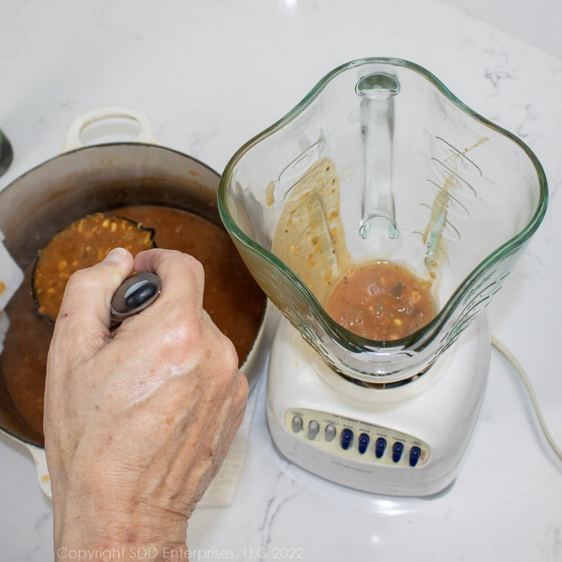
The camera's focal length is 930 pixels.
Query: which is nearer, the blender base or the dutch oven pot
Result: The blender base.
Query: What is the distance between the camera and the blender (millimetres)?
Result: 730 millimetres.
Query: What is the true 3D distance from the dutch oven pot at [81, 198] to the blender base at [377, 416] (millimetres)?
Result: 354 millimetres.
Query: The spot at pixel [443, 275] is how far from the camera (millimetres)?
Result: 704 millimetres.
